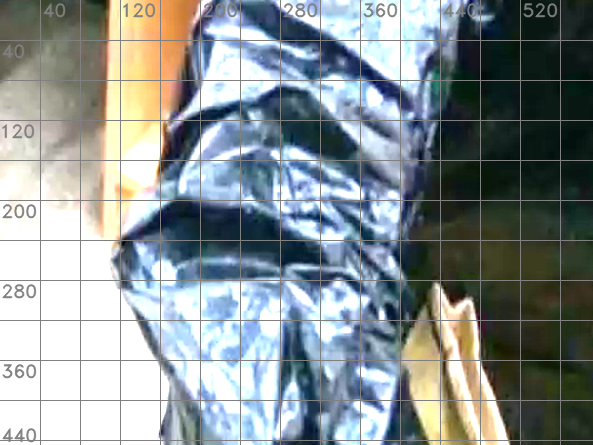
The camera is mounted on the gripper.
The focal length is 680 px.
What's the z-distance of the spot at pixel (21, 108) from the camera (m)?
Depth: 0.812 m.
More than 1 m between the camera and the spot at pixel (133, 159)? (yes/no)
No.
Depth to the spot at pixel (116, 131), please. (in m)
It's 0.637 m away.
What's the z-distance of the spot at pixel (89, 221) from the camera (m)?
The spot at pixel (89, 221) sits about 0.705 m away.
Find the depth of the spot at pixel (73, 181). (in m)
It's about 0.742 m away.
